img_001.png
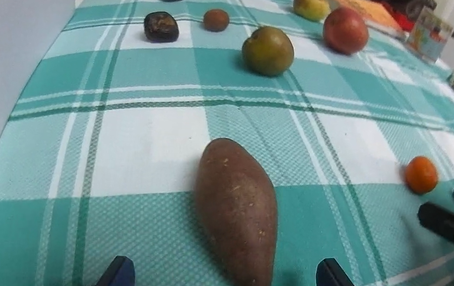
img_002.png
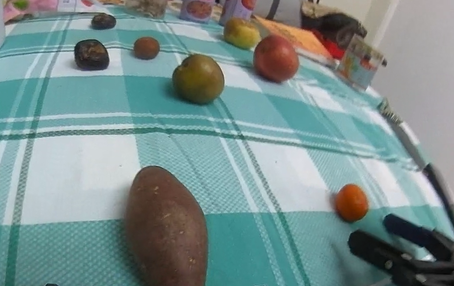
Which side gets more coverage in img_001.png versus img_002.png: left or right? left
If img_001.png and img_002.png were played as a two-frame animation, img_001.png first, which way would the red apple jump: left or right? left
